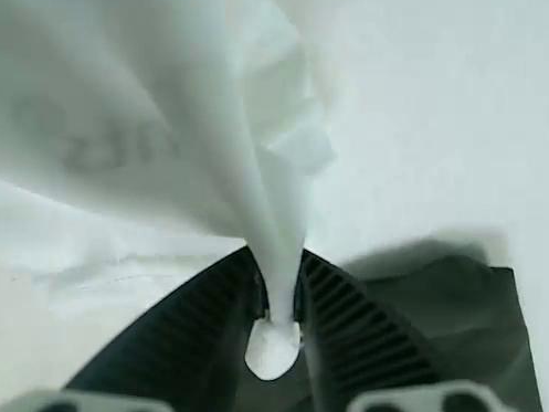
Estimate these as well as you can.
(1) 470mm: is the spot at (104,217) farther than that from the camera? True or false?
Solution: false
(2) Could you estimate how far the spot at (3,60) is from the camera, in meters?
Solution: 0.174m
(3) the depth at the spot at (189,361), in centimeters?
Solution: 9.1cm
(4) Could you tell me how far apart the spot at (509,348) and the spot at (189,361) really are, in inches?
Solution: 7.1in
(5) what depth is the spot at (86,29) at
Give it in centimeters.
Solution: 17.3cm
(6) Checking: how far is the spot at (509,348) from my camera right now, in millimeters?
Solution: 221mm
